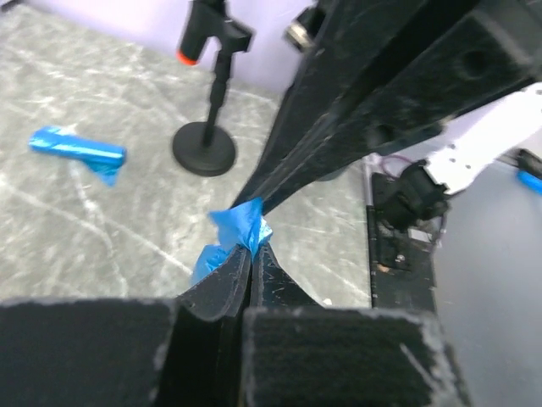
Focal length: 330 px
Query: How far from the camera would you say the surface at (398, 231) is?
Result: ~591 mm
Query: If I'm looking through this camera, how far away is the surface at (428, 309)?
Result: ~537 mm
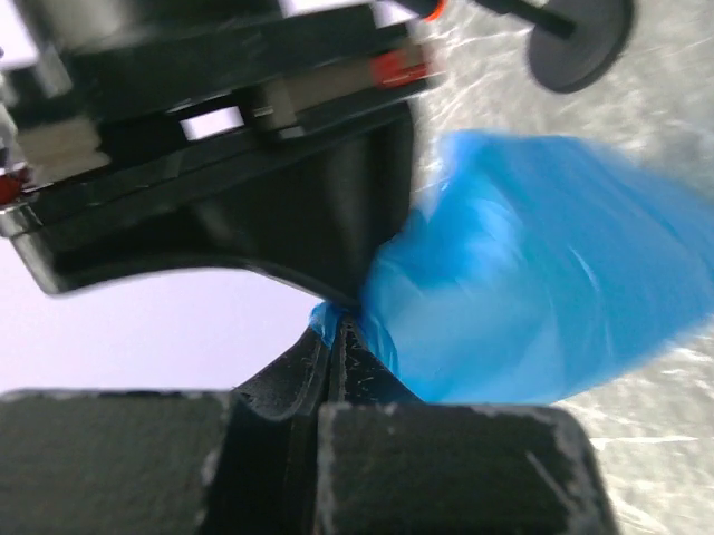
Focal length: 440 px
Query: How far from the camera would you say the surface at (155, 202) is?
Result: ~81 mm
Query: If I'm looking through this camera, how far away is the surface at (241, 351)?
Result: ~603 mm
